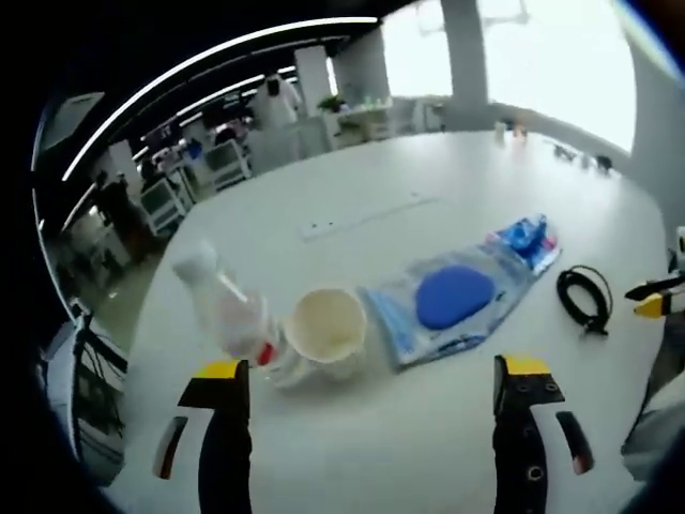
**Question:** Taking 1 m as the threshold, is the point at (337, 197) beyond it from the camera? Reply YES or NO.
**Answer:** NO

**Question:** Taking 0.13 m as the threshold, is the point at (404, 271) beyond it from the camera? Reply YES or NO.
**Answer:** YES

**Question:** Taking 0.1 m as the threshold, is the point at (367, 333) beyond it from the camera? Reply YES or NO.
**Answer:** YES

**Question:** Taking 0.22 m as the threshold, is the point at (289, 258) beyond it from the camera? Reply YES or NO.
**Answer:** YES

